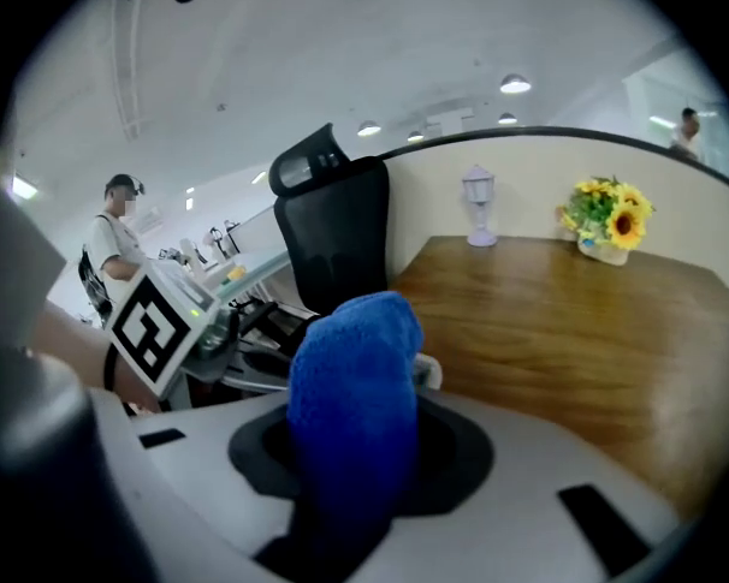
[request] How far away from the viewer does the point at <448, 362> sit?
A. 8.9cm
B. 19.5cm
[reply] B.
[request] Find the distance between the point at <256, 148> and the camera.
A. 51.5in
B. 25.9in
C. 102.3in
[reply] C.
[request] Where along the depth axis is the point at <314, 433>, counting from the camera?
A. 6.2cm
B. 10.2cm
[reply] A.
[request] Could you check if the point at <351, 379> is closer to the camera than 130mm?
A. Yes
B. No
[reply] A.
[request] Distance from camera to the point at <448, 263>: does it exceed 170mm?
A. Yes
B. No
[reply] A.
